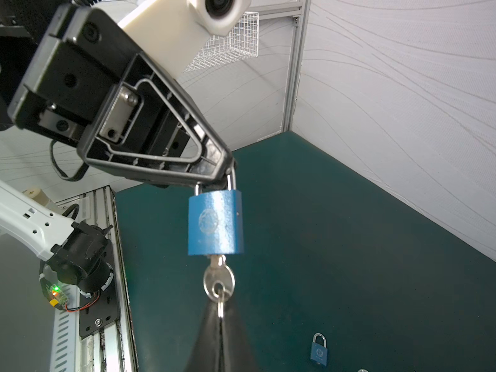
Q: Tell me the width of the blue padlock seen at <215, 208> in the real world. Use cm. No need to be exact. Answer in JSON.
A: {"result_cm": 2}
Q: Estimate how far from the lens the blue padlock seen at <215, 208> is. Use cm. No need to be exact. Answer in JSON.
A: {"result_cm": 9}
